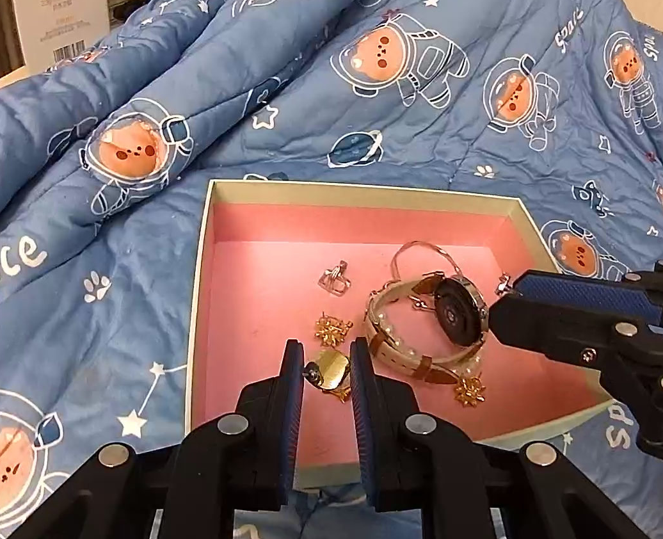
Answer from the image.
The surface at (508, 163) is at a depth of 13.3 inches.
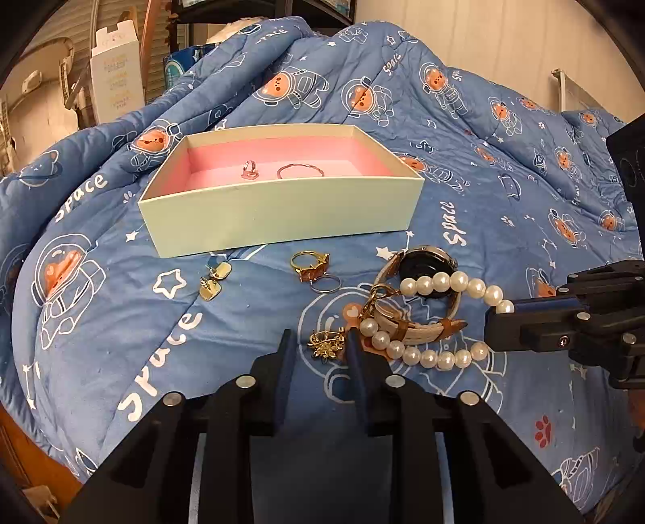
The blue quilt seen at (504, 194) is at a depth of 11.2 inches.
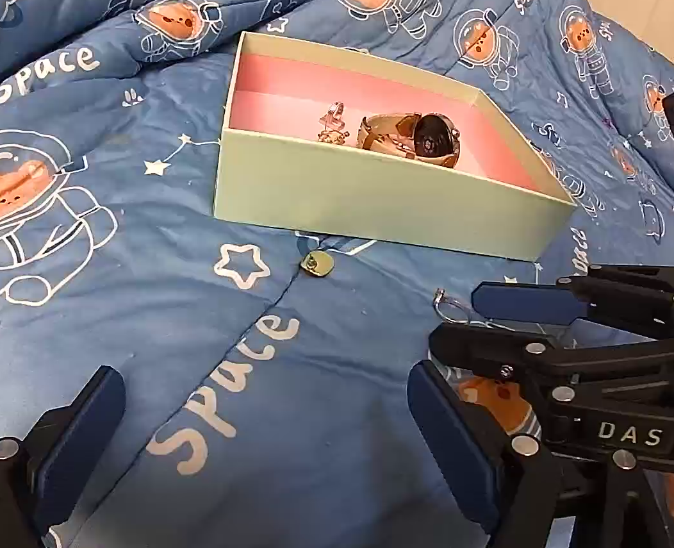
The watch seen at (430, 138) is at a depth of 9.7 inches.
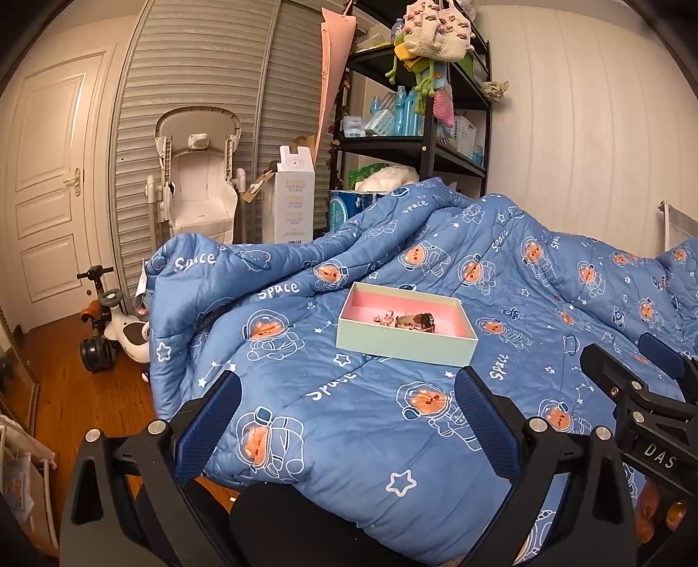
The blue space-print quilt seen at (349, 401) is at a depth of 10.9 inches.
